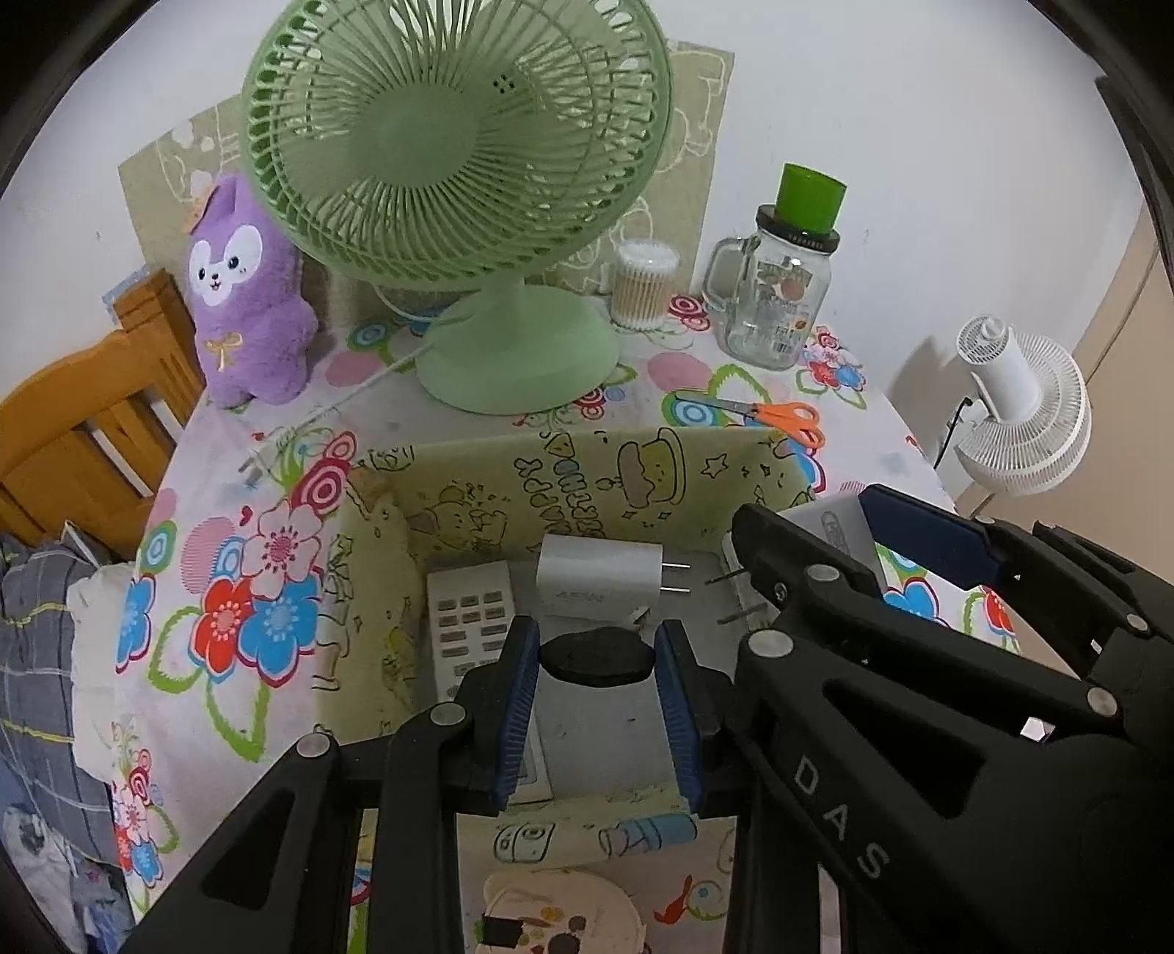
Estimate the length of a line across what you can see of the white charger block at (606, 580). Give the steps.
True size ≈ 5.6 cm
Edges: (536, 574), (661, 586)
Size in pixels = √((661 − 536)² + (586 − 574)²) = 126 px
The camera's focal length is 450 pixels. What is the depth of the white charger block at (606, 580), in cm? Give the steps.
Depth = focal length × true size ÷ size in pixels = 450 × 5.6 ÷ 126 = 20.0 cm
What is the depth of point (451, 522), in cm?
21.0
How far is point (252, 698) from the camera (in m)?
0.193
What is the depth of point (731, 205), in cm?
37.0
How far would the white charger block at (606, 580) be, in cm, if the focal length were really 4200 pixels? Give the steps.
Depth = focal length × true size ÷ size in pixels = 4200 × 5.6 ÷ 126 = 186.7 cm
